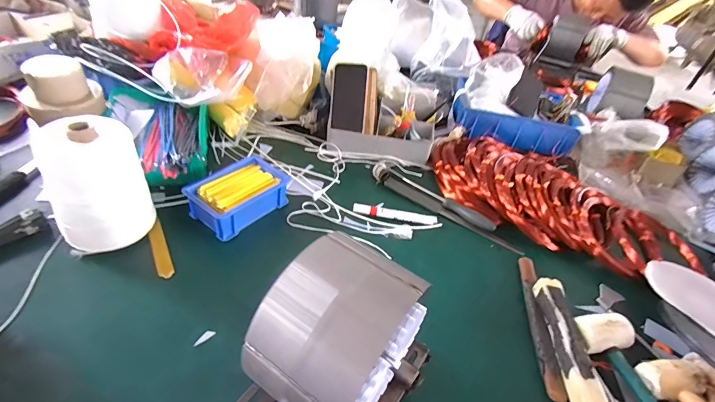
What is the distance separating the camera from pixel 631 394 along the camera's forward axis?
18.46 inches

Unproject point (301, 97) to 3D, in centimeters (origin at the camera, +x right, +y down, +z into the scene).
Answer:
(-12.1, -22.2, 80.7)

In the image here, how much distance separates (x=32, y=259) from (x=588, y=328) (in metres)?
0.743

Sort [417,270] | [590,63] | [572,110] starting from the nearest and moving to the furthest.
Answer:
[417,270]
[572,110]
[590,63]

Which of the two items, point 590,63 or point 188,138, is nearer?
point 188,138

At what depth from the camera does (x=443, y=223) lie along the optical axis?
26.70 inches

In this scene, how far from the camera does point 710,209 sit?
76.8 cm

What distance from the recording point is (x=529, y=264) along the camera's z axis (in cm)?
61.5

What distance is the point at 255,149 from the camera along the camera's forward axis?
2.529 ft

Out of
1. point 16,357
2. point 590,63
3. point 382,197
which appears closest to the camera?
point 16,357

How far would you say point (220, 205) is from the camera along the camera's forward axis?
572 millimetres

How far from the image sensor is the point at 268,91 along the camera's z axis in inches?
30.53

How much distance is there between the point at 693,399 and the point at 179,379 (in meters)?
0.595

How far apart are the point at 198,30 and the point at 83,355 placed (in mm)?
604

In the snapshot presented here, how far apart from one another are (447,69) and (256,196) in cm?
69.7

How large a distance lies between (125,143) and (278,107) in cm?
37.0

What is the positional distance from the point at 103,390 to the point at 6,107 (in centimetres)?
72.4

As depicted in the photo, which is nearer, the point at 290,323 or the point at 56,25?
the point at 290,323

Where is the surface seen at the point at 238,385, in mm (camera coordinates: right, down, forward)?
(-132, 205, 418)

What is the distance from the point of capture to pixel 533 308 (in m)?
0.541

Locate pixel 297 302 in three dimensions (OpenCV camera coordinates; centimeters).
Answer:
(-4.8, 8.0, 29.8)

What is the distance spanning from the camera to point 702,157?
883 mm

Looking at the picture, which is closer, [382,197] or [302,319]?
[302,319]
